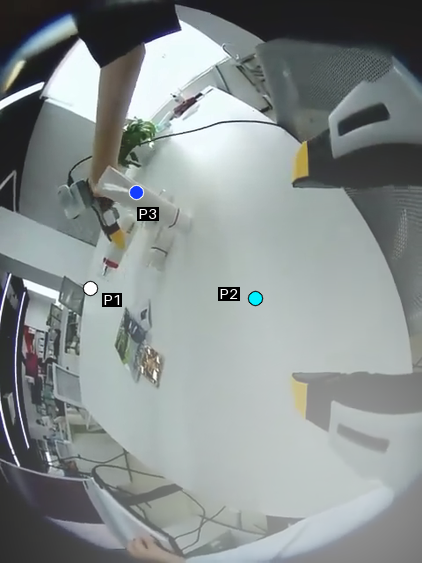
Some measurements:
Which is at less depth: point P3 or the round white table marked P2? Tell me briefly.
The round white table marked P2 is nearer.
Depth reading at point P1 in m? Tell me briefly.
0.850 meters, roughly.
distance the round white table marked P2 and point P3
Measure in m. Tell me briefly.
They're about 0.242 meters apart.
